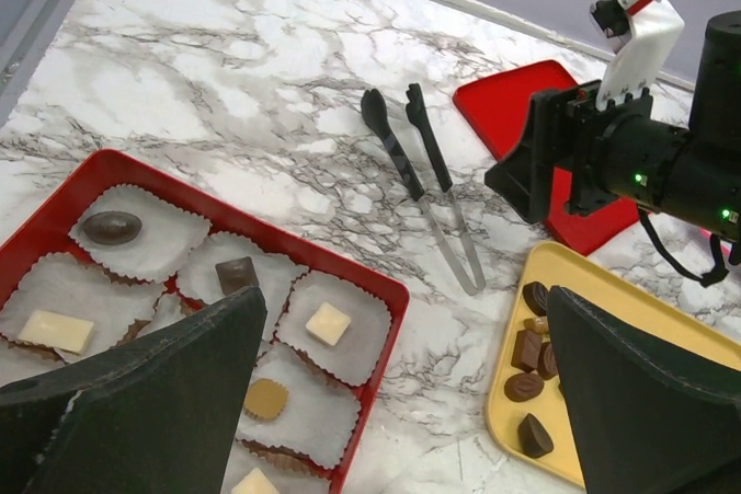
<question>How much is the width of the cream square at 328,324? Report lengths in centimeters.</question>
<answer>2.8 centimeters</answer>
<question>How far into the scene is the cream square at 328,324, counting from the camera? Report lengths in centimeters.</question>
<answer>37.3 centimeters</answer>
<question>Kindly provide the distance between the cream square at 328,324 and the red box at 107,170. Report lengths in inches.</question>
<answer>7.8 inches</answer>
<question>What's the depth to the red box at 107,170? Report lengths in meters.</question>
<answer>0.345 meters</answer>
